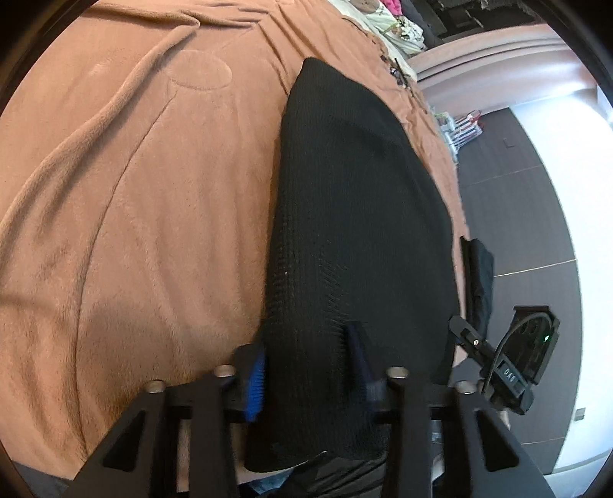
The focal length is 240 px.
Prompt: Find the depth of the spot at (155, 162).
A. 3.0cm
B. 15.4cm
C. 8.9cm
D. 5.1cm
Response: C

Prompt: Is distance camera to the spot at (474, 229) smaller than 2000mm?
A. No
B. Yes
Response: B

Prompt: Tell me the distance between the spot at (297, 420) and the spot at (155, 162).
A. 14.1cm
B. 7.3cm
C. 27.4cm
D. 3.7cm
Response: A

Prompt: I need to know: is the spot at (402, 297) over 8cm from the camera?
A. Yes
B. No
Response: A

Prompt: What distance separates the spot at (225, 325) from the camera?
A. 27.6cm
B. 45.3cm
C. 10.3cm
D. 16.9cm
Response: C

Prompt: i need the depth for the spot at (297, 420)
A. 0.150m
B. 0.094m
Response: B

